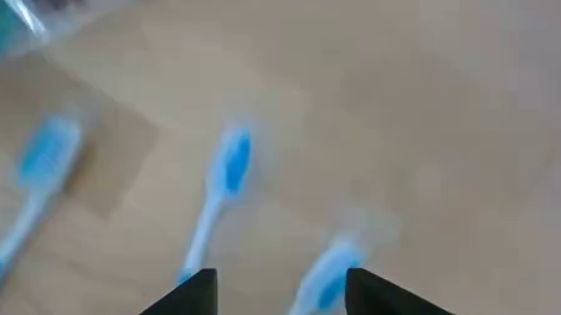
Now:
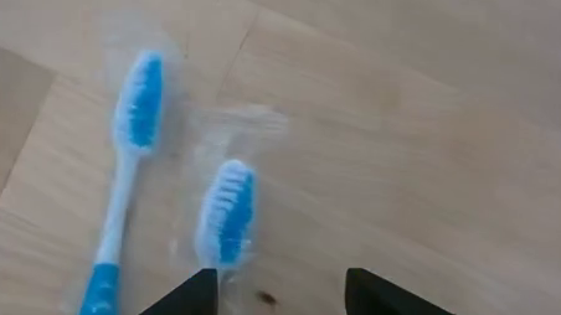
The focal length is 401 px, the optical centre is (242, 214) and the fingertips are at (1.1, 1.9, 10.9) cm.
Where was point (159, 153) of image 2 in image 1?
[237, 197]
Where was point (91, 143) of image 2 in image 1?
[186, 183]
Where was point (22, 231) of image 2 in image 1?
[125, 242]
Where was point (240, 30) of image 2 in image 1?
[300, 118]
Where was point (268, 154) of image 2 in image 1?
[312, 207]
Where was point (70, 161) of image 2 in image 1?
[168, 195]
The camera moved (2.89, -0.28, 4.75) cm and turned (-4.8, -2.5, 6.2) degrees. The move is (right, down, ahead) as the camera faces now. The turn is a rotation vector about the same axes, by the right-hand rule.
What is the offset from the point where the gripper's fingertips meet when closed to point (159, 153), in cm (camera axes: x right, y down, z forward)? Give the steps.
Same point in image 1: (237, 197)
Lens distortion: small
With the camera's turn undone = (237, 197) rotated by (4.8, 2.5, -6.2) degrees = (251, 163)
Disparity in x = 251 - 159 = 92 px
Pixels from centre = 251 - 242 = 9 px
Depth = (focal length * move right - pixels from centre * move ahead) / disparity = (401 * 2.89 - 9 * 4.75) / 92 = (1158.89 - 42.75) / 92 = 1116.14 / 92 = 12.1 cm
Right of the camera = (x - centre x) * depth / focal length = (159 - 242) * 12.1 / 401 = -2.5 cm
Down from the camera = (y - centre y) * depth / focal length = (153 - 214) * 12.1 / 401 = -1.8 cm
Offset = (right, down, depth) - fingertips = (-2.5, -1.8, 12.1) - (1.1, 1.9, 10.9) = (-3.6, -3.7, 1.2) cm
Would the fingertips close on that exact spot? no
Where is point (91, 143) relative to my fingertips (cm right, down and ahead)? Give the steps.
Same point in image 1: (186, 183)
Lens distortion: small
With the camera's turn undone = (186, 183) rotated by (4.8, 2.5, -6.2) degrees = (198, 155)
Disparity in x = 198 - 91 = 107 px
Pixels from centre = 198 - 242 = -44 px
Depth = (focal length * move right - pixels from centre * move ahead) / disparity = (401 * 2.89 - (-44) * 4.75) / 107 = (1158.89 - (-209)) / 107 = 1367.89 / 107 = 12.8 cm
Right of the camera = (x - centre x) * depth / focal length = (91 - 242) * 12.8 / 401 = -4.8 cm
Down from the camera = (y - centre y) * depth / focal length = (143 - 214) * 12.8 / 401 = -2.3 cm
Offset = (right, down, depth) - fingertips = (-4.8, -2.3, 12.8) - (1.1, 1.9, 10.9) = (-5.9, -4.2, 1.9) cm
Would the fingertips close on that exact spot? no
